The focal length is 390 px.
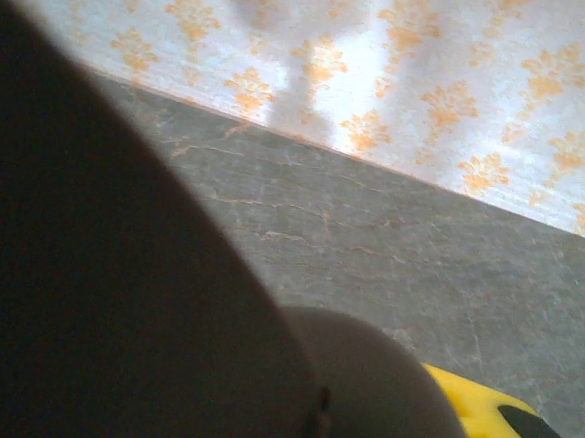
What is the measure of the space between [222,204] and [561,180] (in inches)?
14.51

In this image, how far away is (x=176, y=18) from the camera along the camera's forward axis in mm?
418

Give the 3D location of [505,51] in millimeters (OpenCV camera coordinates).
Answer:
(197, -156, 351)

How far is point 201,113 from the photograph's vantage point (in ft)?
1.527

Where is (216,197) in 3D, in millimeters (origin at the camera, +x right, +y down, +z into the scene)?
(-73, -21, 380)

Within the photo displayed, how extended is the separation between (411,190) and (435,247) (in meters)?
0.083

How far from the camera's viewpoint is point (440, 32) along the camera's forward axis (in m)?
0.356

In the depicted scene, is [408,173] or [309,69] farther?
[408,173]

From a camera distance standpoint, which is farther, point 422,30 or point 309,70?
point 309,70

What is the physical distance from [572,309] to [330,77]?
34.1 centimetres

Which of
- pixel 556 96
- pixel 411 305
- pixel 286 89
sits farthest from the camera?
pixel 286 89

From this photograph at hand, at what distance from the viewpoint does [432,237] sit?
1.323ft

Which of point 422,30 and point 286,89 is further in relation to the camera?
point 286,89

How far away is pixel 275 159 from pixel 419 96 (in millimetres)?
167

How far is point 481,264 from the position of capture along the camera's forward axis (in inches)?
15.42

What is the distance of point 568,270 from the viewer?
16.21 inches

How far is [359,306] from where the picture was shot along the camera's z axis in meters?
0.329

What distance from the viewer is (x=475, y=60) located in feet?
1.192

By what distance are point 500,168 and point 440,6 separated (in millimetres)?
190

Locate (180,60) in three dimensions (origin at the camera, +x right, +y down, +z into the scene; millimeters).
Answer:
(-128, -182, 450)

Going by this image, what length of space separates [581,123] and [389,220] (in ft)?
0.698

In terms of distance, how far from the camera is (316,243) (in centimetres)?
36.7

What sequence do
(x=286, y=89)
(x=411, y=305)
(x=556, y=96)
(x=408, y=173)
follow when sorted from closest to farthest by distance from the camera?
(x=411, y=305), (x=556, y=96), (x=286, y=89), (x=408, y=173)
